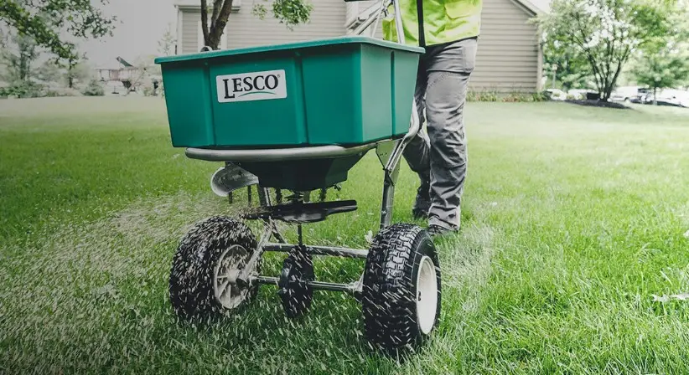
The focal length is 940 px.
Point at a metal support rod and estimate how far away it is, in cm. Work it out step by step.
Position in the image: (319, 250)
Edges: (263, 246), (367, 254)
Size in pixels = √((367 − 263)² + (254 − 246)²) = 104 px
True size ≈ 29.3 cm
Depth = focal length × true size / size in pixels = 940 × 29.3 / 104 = 264.8 cm
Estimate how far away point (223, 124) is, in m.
2.365
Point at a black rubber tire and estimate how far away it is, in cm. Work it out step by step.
Position in the image: (396, 287)
Edges: (389, 351), (402, 223)
Size in pixels = √((402 − 389)² + (351 − 223)²) = 129 px
True size ≈ 32.5 cm
Depth = focal length × true size / size in pixels = 940 × 32.5 / 129 = 236.8 cm
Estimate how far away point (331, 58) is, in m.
2.230
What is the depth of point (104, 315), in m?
2.859
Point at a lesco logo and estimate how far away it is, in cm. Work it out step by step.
Position in the image: (251, 86)
Edges: (218, 89), (286, 84)
Size in pixels = √((286 − 218)² + (89 − 84)²) = 68 px
True size ≈ 16.7 cm
Depth = focal length × true size / size in pixels = 940 × 16.7 / 68 = 230.9 cm
